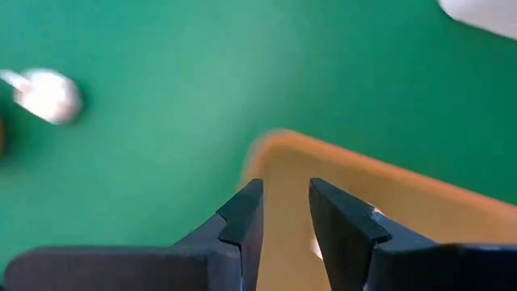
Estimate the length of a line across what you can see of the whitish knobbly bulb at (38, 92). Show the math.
Real span ≈ 3.3 cm
Endpoints: (29, 111), (49, 70)
Apparent span = √((49 - 29)² + (111 - 70)²) = 46 px
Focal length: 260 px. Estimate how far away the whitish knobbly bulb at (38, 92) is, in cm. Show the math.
Depth = focal length × real span / apparent span = 260 × 3.3 / 46 = 18.7 cm
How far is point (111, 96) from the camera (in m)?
0.211
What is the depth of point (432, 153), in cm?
22.5
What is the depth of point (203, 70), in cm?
21.4
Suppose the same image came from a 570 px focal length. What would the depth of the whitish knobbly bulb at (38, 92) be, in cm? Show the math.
Depth = focal length × real span / apparent span = 570 × 3.3 / 46 = 40.9 cm
